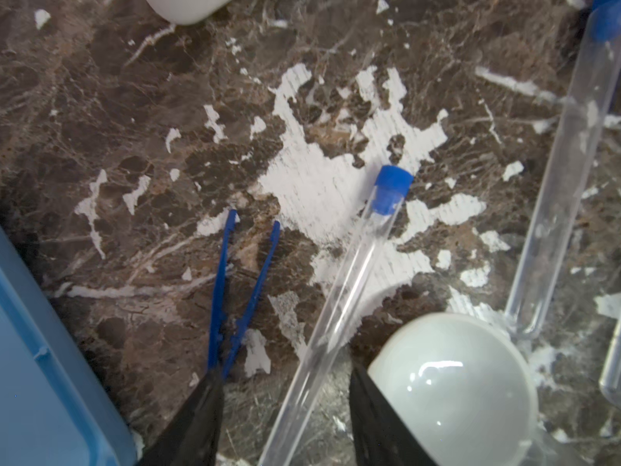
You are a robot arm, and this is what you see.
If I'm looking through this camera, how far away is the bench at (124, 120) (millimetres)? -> 135 mm.
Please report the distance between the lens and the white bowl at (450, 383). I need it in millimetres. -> 126 mm.
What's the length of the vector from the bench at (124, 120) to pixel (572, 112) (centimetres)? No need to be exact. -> 23 cm.
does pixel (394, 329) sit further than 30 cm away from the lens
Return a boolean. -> False
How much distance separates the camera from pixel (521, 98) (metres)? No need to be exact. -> 0.14 m.
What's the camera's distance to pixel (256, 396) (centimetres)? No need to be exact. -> 14 cm.
